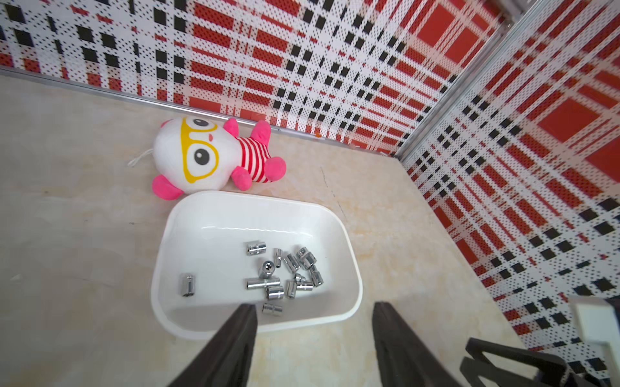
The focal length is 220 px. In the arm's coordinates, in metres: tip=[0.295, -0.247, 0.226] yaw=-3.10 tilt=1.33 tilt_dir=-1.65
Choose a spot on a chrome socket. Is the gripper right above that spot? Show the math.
Chrome socket: at (253, 282)
Going straight down, the gripper lands: below the image
Error right in the image ~ 0.006 m
Error up in the image ~ 0.107 m
Image right, in the arm's axes = (cos(yaw), sin(yaw)) = (cos(-3.10), sin(-3.10)) = (-0.999, -0.042)
Image up, in the arm's axes = (-sin(yaw), cos(yaw)) = (0.042, -0.999)
Move = error right * image right + error up * image up = 0.006 * (-0.999, -0.042) + 0.107 * (0.042, -0.999) = (-0.001, -0.107) m
New position = tip + move = (0.295, -0.247) + (-0.001, -0.107) = (0.294, -0.354) m
Distance to move = sqrt((-0.001)**2 + (-0.107)**2) = 0.107 m
Lined up (within 0.02 m)? 0.107 >= 0.02, so no
